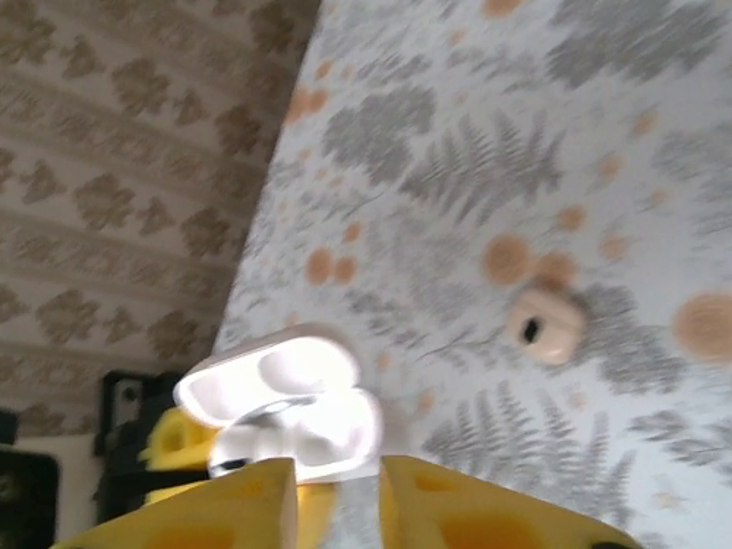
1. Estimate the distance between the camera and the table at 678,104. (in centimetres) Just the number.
38.3
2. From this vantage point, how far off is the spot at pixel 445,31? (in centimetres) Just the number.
54.4
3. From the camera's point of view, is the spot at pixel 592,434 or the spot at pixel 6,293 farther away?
spot at pixel 6,293
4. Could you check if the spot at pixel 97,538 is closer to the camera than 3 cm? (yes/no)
No
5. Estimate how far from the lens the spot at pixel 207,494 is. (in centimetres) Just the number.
7.6
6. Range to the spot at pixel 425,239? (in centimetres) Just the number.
50.7
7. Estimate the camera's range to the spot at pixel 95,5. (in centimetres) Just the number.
59.6
